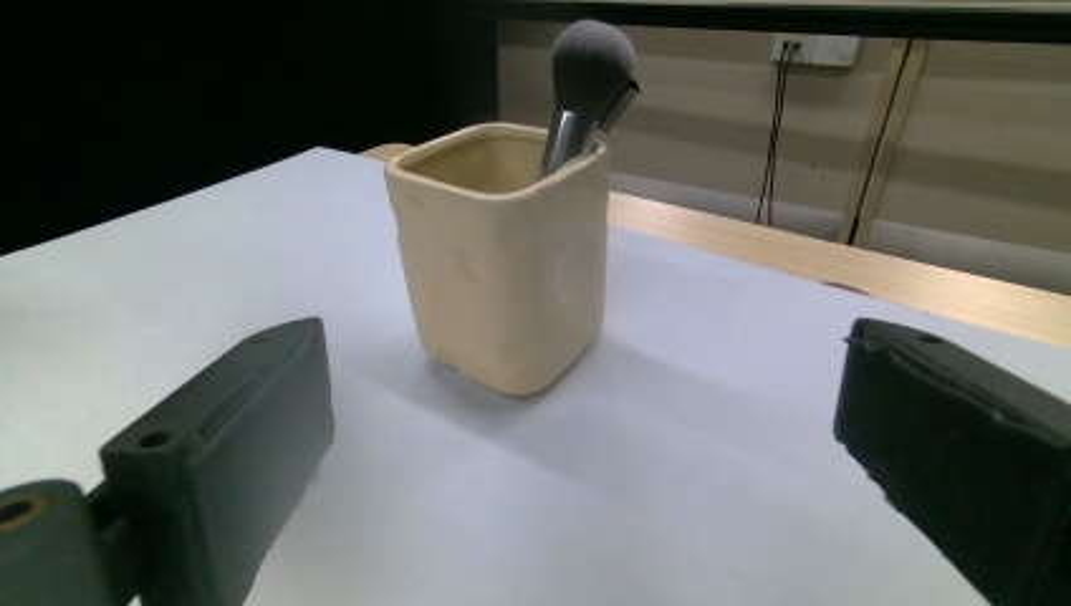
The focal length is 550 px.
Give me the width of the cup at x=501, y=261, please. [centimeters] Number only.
9.6
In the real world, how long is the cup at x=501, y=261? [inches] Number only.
5.3
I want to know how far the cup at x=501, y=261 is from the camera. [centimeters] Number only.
22.2
